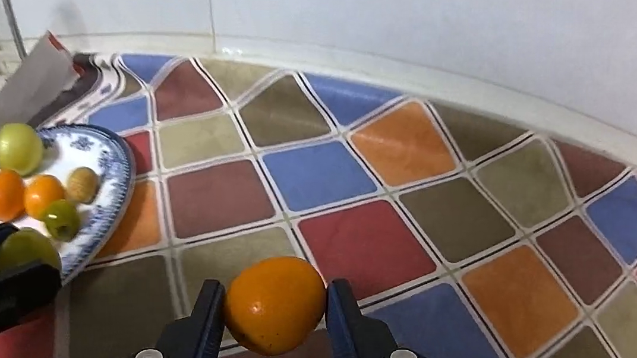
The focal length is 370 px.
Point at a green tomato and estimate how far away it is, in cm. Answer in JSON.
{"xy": [24, 247], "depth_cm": 11.7}
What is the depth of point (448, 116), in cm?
26.4
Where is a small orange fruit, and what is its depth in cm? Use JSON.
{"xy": [274, 303], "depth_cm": 10.5}
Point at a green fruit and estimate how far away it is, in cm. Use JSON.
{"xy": [17, 150], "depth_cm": 26.0}
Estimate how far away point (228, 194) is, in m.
0.260
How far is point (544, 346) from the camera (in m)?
0.156
